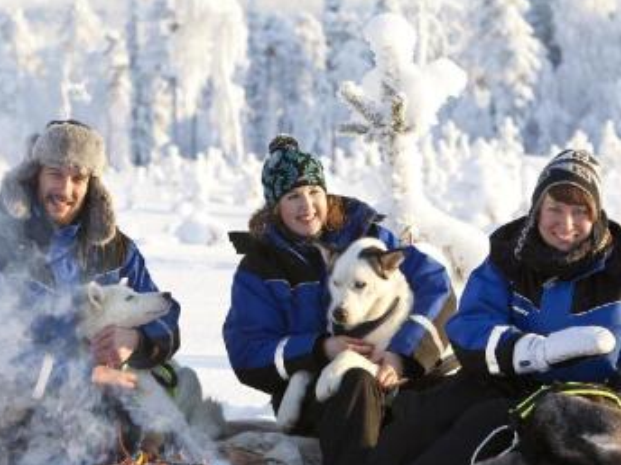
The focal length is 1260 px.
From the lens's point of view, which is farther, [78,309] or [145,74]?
[145,74]

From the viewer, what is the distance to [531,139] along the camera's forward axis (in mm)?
52432

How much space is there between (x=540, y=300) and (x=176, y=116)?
5366 centimetres

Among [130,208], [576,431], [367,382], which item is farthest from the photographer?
[130,208]

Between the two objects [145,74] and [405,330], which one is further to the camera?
[145,74]

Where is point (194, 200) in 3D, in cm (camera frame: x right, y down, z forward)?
(-230, -62, 2496)

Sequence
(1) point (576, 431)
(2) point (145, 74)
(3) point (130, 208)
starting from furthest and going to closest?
(2) point (145, 74), (3) point (130, 208), (1) point (576, 431)

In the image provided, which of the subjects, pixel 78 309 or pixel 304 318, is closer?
pixel 78 309

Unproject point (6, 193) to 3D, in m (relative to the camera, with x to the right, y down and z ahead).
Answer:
(-1.13, -0.14, 4.68)

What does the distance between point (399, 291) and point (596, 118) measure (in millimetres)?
46096

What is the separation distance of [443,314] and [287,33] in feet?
182

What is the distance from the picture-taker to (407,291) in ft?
18.1

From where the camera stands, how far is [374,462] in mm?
4829

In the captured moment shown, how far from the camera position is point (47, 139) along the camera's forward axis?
468 centimetres

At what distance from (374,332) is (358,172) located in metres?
20.9

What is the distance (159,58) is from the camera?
58.3 metres

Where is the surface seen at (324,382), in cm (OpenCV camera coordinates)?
(5, 61, 513)

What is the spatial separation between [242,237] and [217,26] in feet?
126

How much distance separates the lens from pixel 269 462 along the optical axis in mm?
5140

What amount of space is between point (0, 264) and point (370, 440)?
158 cm

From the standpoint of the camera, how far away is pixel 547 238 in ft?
15.6

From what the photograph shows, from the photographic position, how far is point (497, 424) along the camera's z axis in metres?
4.64

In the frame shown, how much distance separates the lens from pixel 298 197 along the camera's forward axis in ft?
17.9
